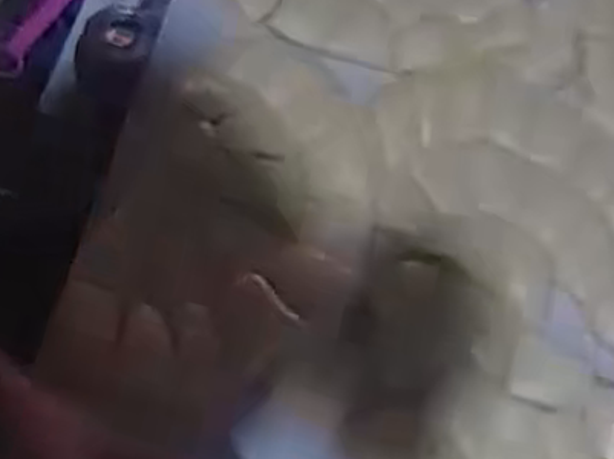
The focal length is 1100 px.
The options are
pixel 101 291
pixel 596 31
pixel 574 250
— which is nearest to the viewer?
pixel 101 291

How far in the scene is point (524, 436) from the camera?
0.565 metres

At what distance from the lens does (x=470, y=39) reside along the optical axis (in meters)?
0.669

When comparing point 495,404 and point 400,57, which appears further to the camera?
point 400,57

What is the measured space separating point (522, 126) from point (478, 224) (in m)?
0.076

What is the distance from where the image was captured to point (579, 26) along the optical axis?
2.243 feet

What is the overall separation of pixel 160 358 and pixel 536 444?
0.191 meters

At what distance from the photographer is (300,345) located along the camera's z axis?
0.566 meters

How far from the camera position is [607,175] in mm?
642

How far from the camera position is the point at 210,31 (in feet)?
2.136

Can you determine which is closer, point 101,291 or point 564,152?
point 101,291

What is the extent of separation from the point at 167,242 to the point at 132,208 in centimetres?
2.6

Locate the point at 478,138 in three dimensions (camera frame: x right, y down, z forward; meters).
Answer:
(0.097, -0.052, 0.641)

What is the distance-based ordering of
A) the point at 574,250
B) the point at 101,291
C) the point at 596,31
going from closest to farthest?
the point at 101,291
the point at 574,250
the point at 596,31

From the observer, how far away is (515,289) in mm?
600

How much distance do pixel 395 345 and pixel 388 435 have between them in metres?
0.045

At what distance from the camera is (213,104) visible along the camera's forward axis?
61.7 centimetres

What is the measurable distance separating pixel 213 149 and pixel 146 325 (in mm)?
107

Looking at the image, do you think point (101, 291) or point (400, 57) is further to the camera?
point (400, 57)

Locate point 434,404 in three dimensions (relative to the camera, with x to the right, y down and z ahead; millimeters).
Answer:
(63, 87, 565)

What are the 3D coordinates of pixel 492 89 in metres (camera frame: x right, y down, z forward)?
(0.108, -0.083, 0.657)

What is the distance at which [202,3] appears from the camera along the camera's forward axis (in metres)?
0.660

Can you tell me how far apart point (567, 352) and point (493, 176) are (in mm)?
105
